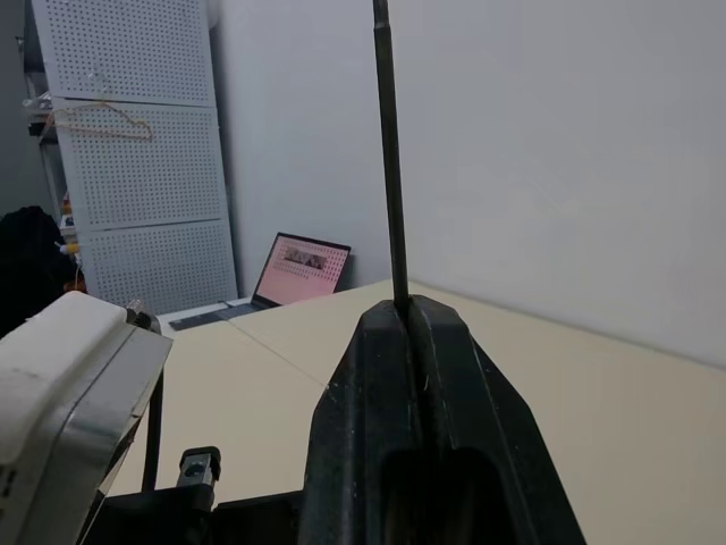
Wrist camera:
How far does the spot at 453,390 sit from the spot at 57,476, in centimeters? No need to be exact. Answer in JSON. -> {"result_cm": 7}
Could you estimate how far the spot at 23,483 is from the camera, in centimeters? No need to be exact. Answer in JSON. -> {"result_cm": 7}
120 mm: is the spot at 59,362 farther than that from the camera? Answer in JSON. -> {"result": false}
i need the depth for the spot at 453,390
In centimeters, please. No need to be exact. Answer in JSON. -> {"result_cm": 7}
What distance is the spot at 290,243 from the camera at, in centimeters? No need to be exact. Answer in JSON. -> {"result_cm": 108}
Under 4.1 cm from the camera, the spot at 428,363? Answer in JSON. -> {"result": false}
